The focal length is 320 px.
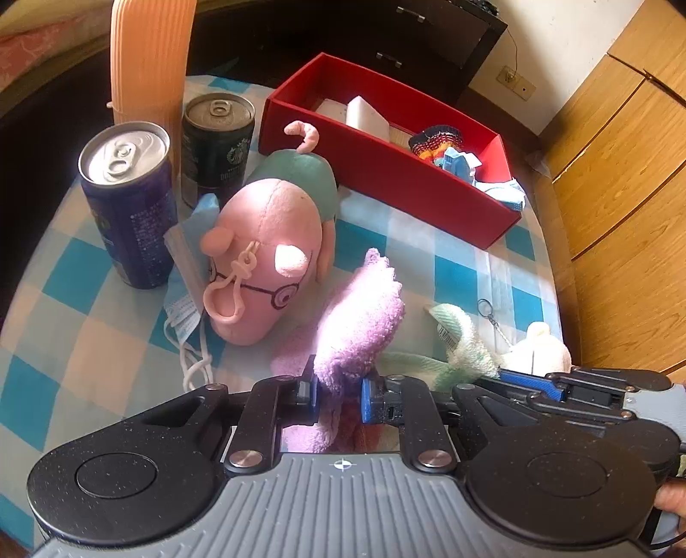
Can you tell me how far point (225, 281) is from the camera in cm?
17.1

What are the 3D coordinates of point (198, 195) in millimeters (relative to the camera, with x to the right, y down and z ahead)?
(-114, -76, 231)

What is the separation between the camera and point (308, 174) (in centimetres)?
21.9

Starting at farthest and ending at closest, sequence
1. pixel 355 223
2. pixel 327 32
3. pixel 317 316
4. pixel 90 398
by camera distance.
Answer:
1. pixel 327 32
2. pixel 355 223
3. pixel 317 316
4. pixel 90 398

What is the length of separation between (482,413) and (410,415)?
0.021m

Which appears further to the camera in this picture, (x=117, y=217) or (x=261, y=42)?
(x=261, y=42)

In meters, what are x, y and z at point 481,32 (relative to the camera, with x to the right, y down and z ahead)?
(0.420, -0.773, 0.662)

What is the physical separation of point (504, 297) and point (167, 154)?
343mm

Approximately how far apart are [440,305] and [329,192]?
0.137 metres

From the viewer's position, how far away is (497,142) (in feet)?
1.258

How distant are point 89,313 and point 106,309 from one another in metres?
0.015

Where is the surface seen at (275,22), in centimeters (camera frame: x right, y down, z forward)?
(-17.2, -69.9, 61.0)

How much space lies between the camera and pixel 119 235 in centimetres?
14.5

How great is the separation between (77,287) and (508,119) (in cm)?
157.3

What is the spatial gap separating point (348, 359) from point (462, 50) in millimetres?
1055

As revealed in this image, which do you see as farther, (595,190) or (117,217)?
(595,190)

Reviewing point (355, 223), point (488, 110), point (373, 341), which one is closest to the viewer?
point (373, 341)

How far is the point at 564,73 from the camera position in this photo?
86.6 cm

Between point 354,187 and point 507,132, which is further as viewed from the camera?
point 507,132

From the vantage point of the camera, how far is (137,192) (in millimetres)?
130

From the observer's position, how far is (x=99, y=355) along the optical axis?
174 mm

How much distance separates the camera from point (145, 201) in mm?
138

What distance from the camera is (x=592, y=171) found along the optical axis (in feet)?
2.324
